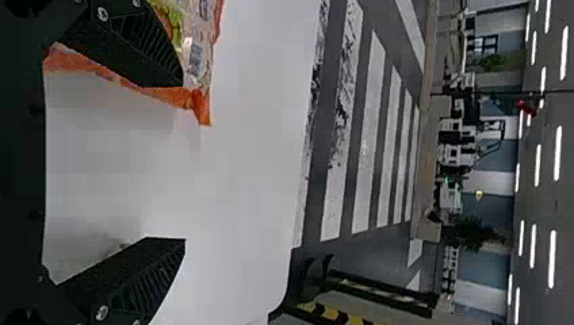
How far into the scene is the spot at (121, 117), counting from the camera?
Roughly 31.1 cm.
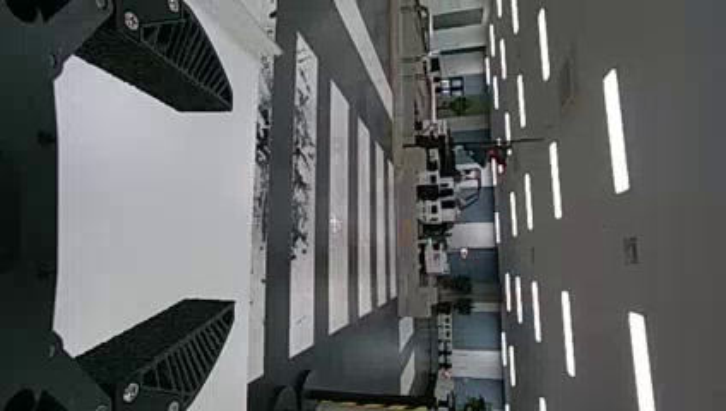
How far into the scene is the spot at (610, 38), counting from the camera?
Roughly 385.8 cm.
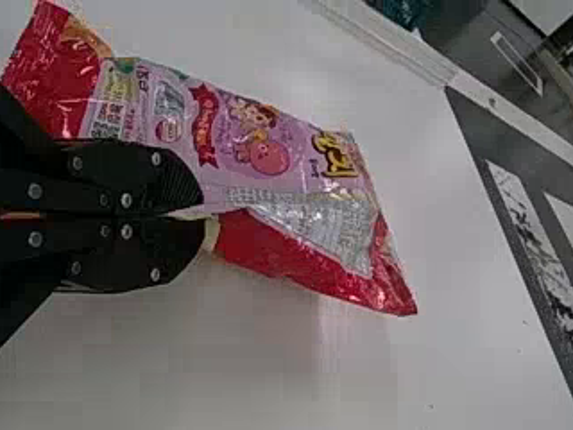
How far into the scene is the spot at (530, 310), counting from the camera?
Roughly 40.6 cm.
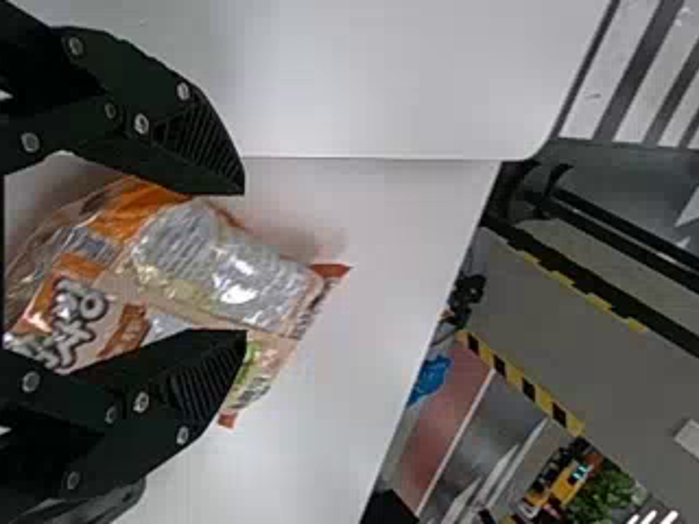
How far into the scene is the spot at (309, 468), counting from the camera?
Roughly 66.4 cm.
